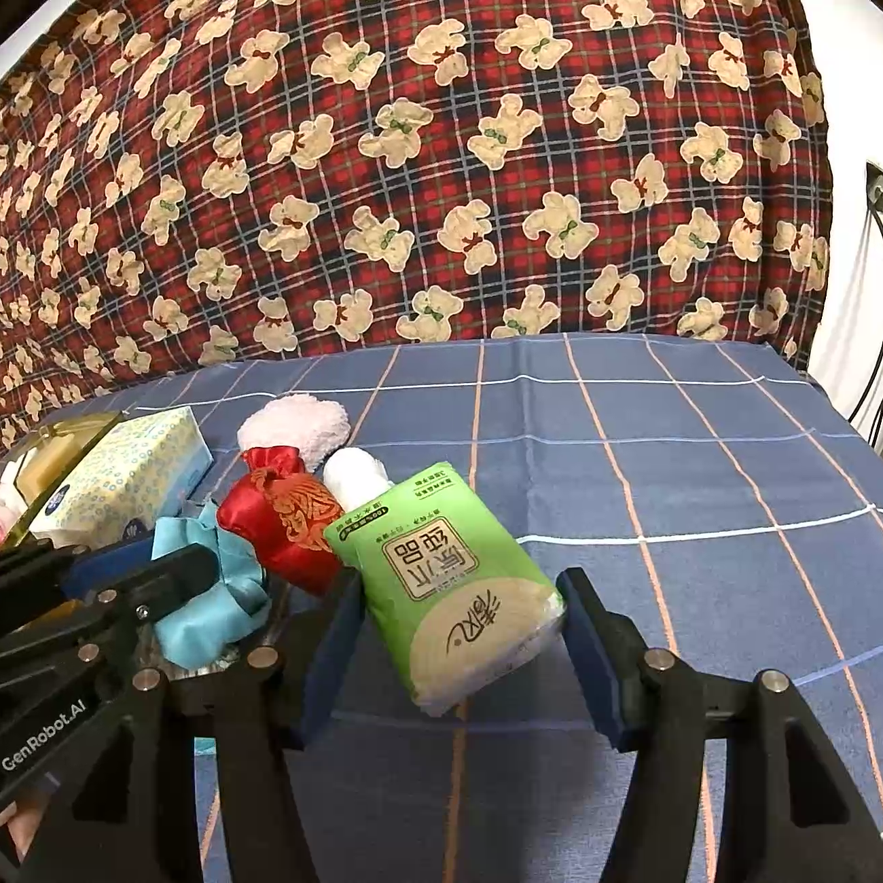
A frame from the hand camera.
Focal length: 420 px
From the camera's view, does putting your hand on the right side of the red satin pouch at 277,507 and pushing move the red satin pouch toward the green tissue pack? Return JSON.
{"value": "no"}
Would rotating the camera to the right push the yellow-dotted tissue box at 138,476 further from the centre of view? Return JSON.
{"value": "yes"}
Suppose the arm on whichever side of the frame is closer handles the yellow-dotted tissue box at 138,476. Is that the right-side arm? Return JSON.
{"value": "no"}
Loading items starting from the right side of the image, is the green tissue pack loaded before or after the red satin pouch? Return JSON.
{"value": "before"}
If the green tissue pack and the white roll swapped places, would the green tissue pack end up farther from the camera than it is now? Return JSON.
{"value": "yes"}
